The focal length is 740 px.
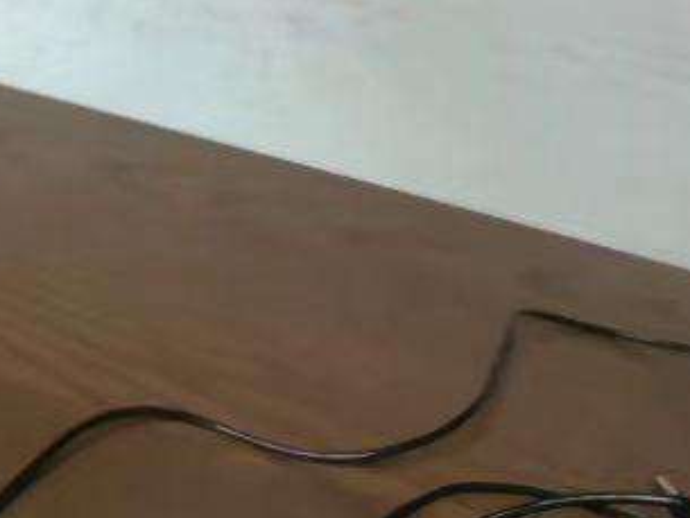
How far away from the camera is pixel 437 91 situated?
0.565 metres

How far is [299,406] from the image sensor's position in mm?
367

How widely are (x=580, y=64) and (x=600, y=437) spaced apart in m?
0.276

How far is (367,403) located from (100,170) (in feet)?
0.998

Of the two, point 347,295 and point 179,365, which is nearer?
point 179,365

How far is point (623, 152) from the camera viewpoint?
0.551 meters

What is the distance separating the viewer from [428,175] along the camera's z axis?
23.35 inches

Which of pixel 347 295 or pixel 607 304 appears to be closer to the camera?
pixel 347 295

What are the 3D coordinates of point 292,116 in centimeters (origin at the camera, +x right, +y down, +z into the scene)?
(-4.3, -11.6, 60.3)

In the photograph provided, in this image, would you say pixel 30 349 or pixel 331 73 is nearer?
pixel 30 349

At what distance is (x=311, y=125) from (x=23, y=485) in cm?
38.3

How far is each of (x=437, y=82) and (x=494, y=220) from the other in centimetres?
11.9

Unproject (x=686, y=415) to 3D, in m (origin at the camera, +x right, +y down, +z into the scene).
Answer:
(0.193, 0.089, 0.417)

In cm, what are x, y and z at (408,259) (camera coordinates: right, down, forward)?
(4.4, 0.0, 52.1)

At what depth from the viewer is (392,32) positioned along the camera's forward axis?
55.6 centimetres

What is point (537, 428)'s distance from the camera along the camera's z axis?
1.261ft

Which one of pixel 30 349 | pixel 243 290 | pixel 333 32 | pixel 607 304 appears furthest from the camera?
pixel 333 32

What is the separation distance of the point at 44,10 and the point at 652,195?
20.47 inches

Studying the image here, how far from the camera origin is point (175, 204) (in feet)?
1.744

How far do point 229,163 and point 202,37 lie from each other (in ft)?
0.339

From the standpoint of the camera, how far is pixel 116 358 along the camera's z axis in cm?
37.4

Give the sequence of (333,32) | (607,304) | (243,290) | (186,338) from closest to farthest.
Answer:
(186,338), (243,290), (607,304), (333,32)

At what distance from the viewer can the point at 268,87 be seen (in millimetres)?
599
